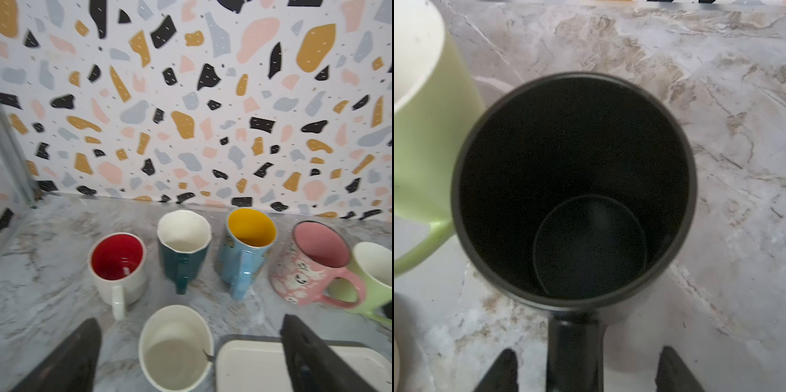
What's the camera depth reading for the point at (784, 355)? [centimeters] approx. 15.3 cm
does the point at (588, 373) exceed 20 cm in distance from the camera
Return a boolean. false
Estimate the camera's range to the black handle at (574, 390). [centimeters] approx. 8.6 cm
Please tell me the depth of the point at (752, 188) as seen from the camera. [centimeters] approx. 19.3 cm
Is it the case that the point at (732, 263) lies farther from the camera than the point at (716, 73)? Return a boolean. false
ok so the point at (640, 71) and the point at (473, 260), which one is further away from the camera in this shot the point at (640, 71)
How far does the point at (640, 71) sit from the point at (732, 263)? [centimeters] approx. 15.4 cm
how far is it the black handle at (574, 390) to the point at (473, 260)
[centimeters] approx. 4.6 cm
